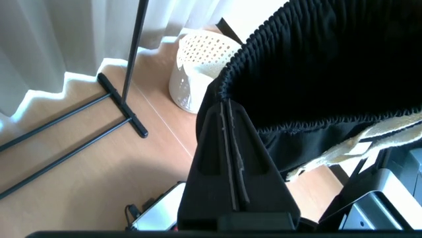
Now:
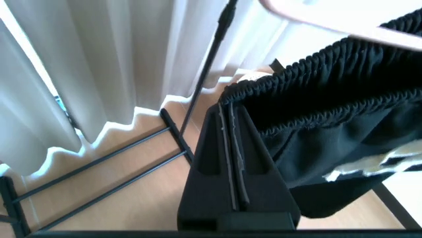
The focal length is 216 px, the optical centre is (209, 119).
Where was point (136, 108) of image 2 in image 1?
[66, 73]
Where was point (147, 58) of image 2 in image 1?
[67, 10]
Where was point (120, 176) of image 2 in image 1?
[56, 151]
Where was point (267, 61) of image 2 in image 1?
[213, 21]
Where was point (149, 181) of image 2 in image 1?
[91, 153]
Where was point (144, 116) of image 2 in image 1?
[77, 83]
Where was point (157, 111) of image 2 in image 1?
[94, 76]
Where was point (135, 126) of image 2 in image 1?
[67, 94]
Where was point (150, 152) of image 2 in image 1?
[90, 122]
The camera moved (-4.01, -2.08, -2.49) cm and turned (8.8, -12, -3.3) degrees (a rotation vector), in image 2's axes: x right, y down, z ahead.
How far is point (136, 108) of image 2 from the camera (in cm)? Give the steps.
Match in image 1: (66, 73)
Lens distortion: small
Corrected for the turn = (66, 73) rotated by (-8.8, 12, 3.3) degrees = (128, 104)
Shift in x = 128 − 136 = -8 px, too small to triangulate
Depth by eye ≈ 117.0 cm
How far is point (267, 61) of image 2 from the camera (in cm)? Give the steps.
Match in image 1: (213, 21)
Lens distortion: small
Corrected for the turn = (213, 21) rotated by (-8.8, 12, 3.3) degrees = (262, 58)
Shift in x = 262 − 267 = -5 px, too small to triangulate
Depth by eye ≈ 156.6 cm
